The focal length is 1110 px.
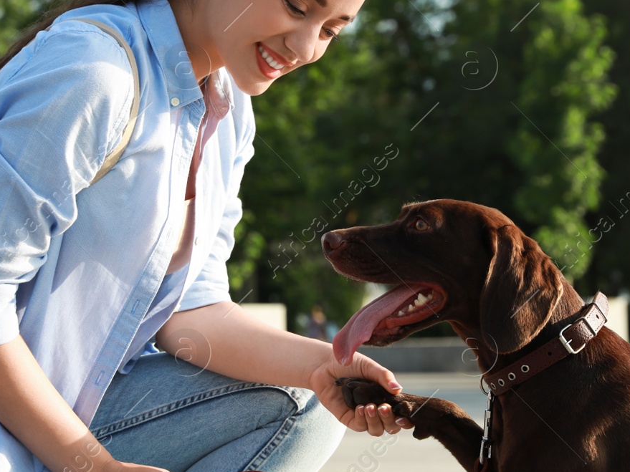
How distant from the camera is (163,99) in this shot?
2.52 metres

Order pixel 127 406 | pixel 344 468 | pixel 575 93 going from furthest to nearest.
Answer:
pixel 575 93
pixel 344 468
pixel 127 406

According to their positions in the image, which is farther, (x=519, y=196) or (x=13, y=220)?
(x=519, y=196)

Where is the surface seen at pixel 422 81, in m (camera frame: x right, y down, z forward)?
(3.23, -4.66, 33.36)

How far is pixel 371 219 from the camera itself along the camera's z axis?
3248 cm

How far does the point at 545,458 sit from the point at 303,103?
75.3 feet

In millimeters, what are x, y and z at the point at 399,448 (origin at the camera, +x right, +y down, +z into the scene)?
(730, 1835, 9647)

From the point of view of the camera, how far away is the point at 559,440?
289 cm

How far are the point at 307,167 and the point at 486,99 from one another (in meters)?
6.91

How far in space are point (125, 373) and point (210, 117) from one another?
697 millimetres

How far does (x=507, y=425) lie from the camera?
3016mm

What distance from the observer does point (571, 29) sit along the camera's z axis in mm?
25688

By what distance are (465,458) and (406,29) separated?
3003 centimetres

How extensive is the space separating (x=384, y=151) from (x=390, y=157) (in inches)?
23.1

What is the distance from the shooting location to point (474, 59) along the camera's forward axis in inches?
1207

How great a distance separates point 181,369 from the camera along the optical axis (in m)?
2.96

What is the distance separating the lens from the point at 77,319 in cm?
244

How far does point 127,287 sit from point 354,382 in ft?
2.53

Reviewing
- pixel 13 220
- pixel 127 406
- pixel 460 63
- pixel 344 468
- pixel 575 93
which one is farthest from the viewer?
pixel 460 63

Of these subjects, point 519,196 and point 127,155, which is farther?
point 519,196

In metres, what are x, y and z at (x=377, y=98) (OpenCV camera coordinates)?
(1.88, -4.15, 33.48)

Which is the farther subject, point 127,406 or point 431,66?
point 431,66

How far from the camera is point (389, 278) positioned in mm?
3314
